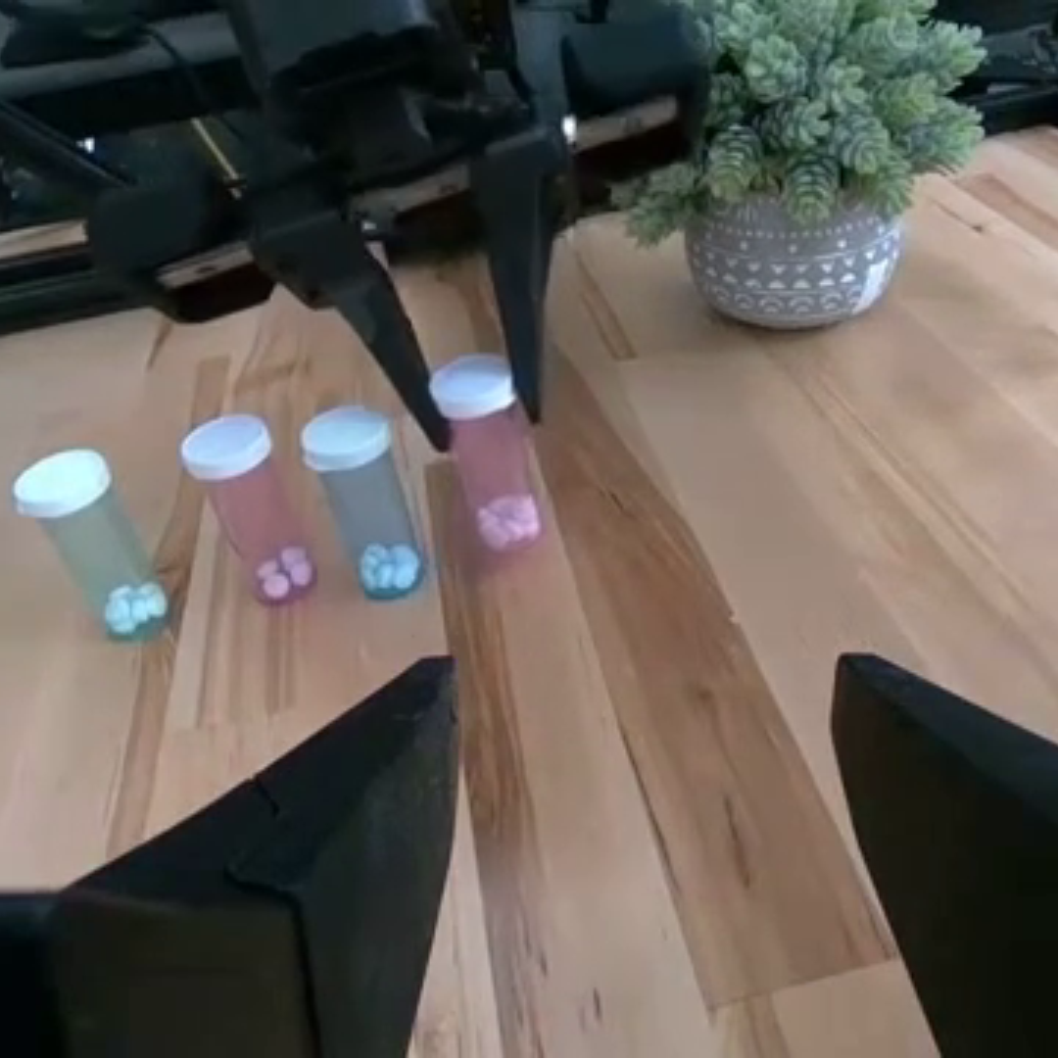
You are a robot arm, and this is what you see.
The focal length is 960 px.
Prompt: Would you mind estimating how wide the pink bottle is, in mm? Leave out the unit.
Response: 25

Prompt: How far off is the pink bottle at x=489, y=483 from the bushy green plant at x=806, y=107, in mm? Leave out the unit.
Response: 177

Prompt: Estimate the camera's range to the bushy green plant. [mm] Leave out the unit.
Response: 339

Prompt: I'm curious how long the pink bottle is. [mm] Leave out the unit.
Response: 67

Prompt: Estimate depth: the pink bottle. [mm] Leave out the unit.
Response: 311

